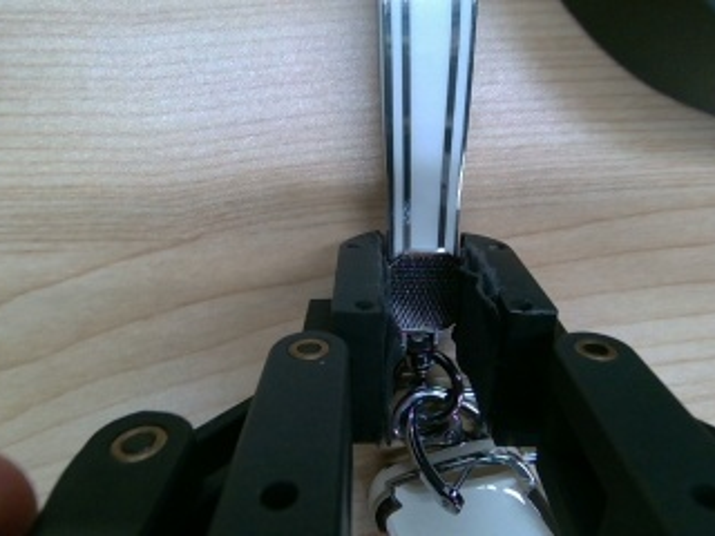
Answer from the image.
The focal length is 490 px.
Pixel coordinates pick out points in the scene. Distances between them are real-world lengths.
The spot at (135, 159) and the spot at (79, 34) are 1 inch apart.
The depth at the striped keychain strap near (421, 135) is 3 inches.
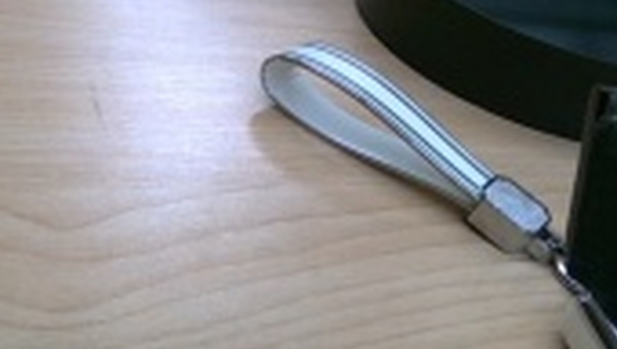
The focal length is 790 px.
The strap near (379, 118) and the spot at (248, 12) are 4 inches apart.
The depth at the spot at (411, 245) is 8 inches.
